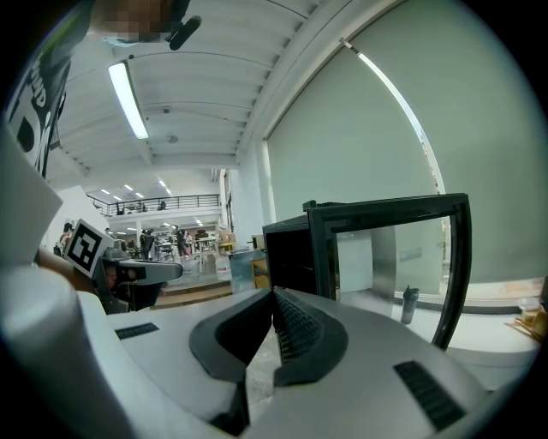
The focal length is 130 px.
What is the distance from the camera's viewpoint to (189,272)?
102.65 inches

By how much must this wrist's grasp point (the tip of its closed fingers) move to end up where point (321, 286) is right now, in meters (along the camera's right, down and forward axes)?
(0.080, 0.048, 0.074)

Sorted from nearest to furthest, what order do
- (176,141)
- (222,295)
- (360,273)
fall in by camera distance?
(360,273) → (176,141) → (222,295)

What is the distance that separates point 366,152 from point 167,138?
2445 mm

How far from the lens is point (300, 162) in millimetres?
1364

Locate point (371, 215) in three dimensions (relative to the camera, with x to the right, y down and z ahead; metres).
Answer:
(0.148, -0.008, 0.170)

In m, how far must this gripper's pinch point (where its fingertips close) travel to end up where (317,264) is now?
0.107

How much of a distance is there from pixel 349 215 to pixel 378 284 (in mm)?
152

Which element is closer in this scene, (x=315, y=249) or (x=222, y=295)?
(x=315, y=249)

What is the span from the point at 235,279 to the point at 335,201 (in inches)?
59.07

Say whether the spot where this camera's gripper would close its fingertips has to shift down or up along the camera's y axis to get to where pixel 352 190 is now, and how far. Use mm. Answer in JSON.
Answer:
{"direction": "up", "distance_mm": 283}

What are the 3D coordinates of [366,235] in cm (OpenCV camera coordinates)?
(16.2, 2.5, 19.6)

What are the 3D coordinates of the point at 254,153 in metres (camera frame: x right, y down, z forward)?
(-0.319, -1.129, 2.019)

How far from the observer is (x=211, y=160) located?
265.1 cm

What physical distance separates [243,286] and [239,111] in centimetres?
266.6

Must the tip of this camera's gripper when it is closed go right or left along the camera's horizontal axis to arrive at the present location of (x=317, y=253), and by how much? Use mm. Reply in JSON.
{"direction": "right", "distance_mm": 72}

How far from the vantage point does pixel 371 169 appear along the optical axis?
72.7cm

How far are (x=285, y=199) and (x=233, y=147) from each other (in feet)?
6.375

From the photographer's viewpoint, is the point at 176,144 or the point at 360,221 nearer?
the point at 360,221

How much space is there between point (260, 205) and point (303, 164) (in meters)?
0.875

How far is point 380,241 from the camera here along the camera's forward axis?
7.50 inches

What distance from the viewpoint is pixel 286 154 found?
1593 mm

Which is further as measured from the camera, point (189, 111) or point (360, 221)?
point (189, 111)

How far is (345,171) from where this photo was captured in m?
0.907

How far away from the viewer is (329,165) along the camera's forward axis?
1.040 m

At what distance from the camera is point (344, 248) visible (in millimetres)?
200

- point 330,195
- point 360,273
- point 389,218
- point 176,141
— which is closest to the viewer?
point 389,218
